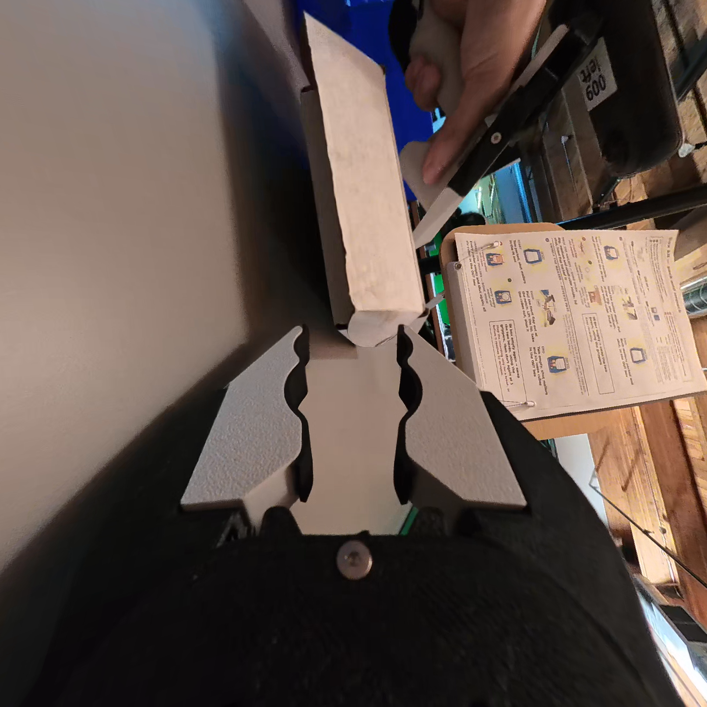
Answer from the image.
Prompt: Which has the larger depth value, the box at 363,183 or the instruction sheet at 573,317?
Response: the instruction sheet

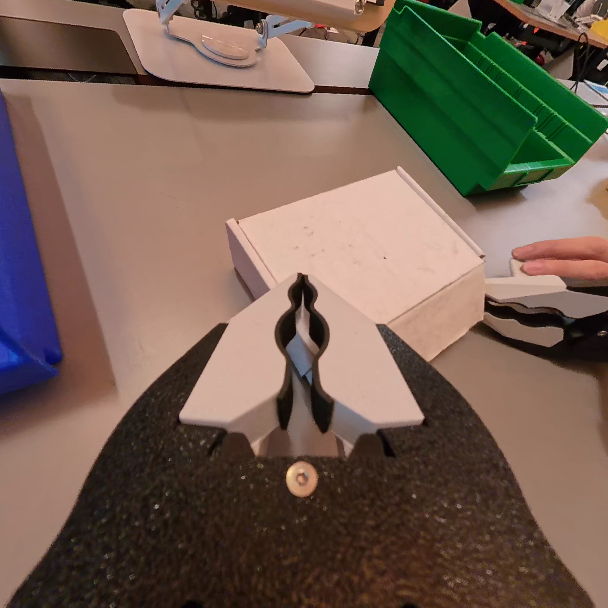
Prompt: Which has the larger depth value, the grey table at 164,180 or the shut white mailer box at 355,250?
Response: the grey table

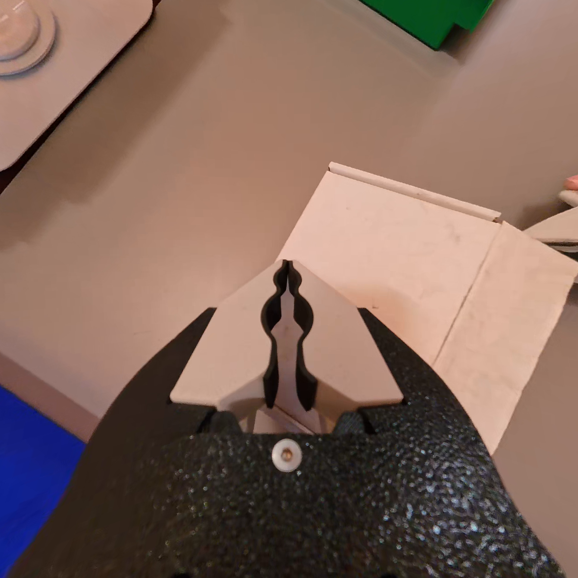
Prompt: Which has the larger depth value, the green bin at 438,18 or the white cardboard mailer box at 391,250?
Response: the green bin

